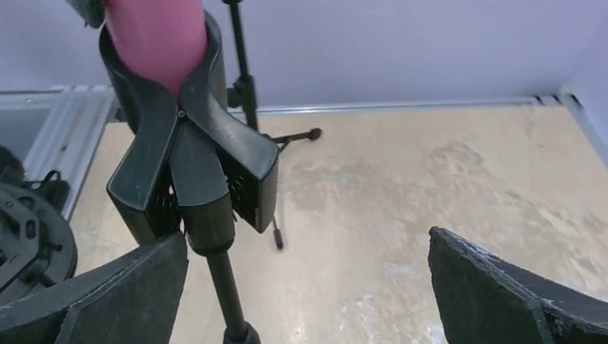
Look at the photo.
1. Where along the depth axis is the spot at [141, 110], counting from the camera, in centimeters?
That's 15.0 cm.
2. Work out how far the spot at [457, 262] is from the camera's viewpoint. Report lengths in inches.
About 4.5 in from the camera.
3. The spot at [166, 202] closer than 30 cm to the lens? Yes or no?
yes
